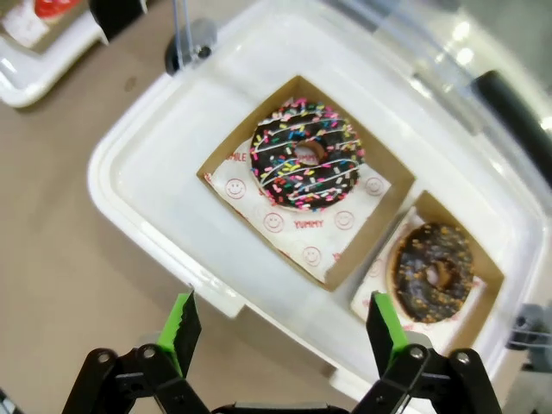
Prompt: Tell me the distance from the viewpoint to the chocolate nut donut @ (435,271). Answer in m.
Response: Roughly 0.261m.

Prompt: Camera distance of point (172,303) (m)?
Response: Roughly 0.249m.

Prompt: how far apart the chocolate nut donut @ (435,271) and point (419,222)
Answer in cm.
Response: Roughly 4.9cm.

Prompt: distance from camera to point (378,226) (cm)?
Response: Roughly 26.2cm.

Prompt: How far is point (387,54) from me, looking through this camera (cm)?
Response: Roughly 30.5cm.

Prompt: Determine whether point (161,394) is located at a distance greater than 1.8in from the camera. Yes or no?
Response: Yes.

